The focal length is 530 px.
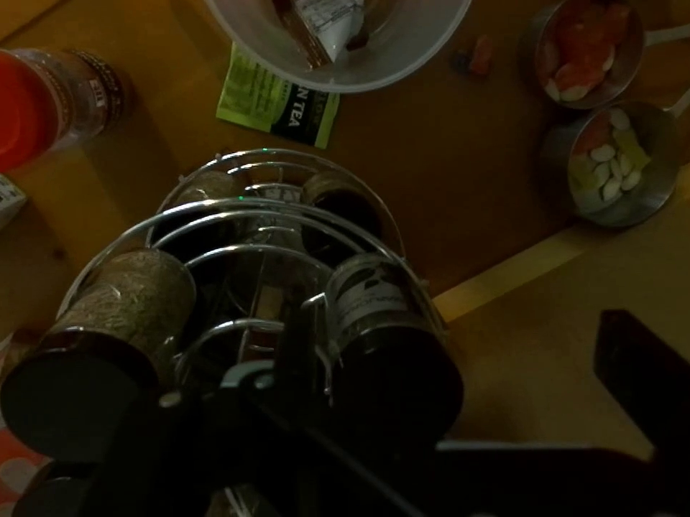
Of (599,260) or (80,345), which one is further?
(599,260)

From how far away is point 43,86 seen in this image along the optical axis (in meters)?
0.248

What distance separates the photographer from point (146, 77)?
0.358 m

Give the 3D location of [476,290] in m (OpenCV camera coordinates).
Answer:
(0.103, 0.025, 0.409)

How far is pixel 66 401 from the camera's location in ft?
0.578

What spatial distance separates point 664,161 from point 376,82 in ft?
0.778

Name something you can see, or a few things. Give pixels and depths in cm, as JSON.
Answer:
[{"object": "spice rack", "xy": [261, 200], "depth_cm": 23.0}]

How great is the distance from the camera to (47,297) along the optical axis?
0.413 meters

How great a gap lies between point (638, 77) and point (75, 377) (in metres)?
0.392

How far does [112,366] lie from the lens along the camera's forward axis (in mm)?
173

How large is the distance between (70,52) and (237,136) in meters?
0.112

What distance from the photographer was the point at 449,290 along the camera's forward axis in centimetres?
43.1

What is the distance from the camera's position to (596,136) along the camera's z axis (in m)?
0.372

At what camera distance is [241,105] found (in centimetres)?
36.6

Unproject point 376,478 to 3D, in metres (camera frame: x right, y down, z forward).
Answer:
(0.005, 0.033, 0.080)

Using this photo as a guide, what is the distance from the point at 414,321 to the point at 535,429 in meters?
0.128

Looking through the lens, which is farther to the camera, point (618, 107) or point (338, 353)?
point (618, 107)

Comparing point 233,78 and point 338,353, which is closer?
point 338,353
